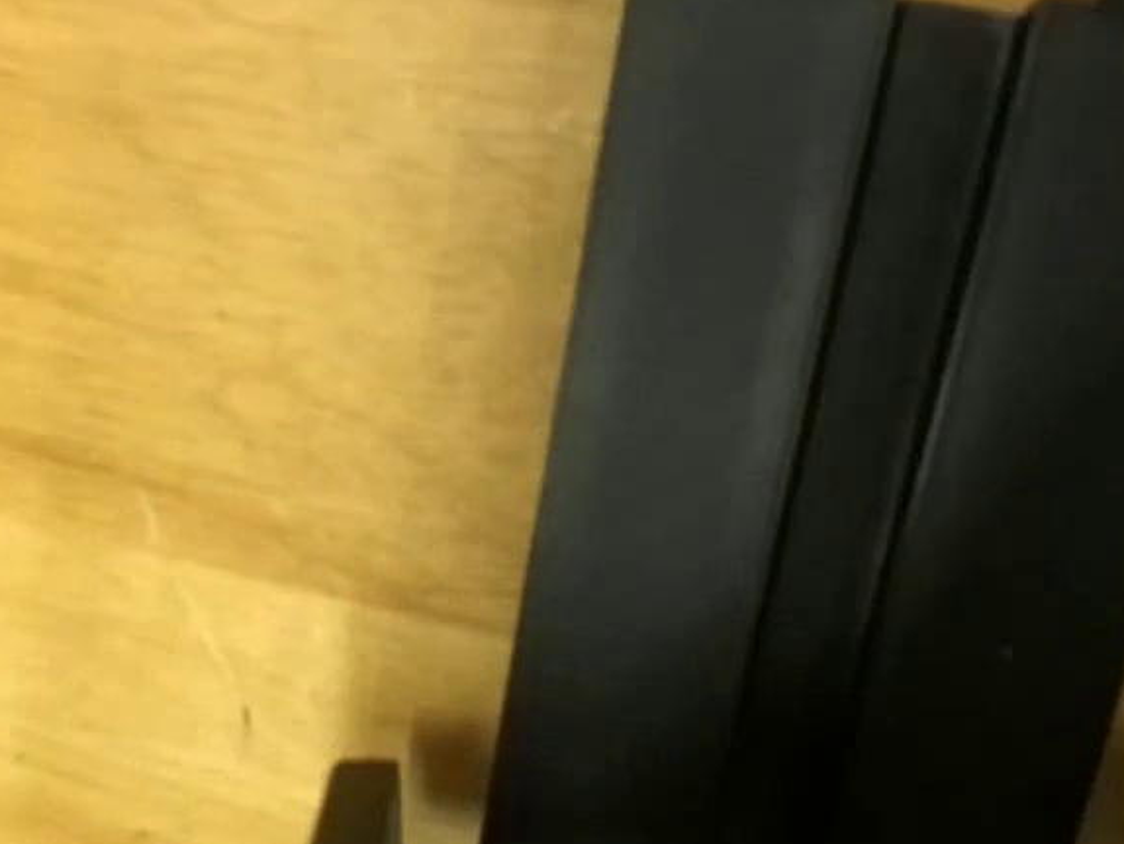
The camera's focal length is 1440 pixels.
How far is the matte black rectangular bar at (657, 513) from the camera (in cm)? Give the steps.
Physical size ~ 2.5 cm
Endpoints: (543, 489), (776, 539)
Size in the image = sqrt((776 - 543)**2 + (539 - 489)**2) = 238 px
Distance = focal length * physical size / size in the image = 1440 * 2.5 / 238 = 15.1 cm
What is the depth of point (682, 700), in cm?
15.7
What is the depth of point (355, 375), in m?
0.170
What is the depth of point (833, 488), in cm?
15.2
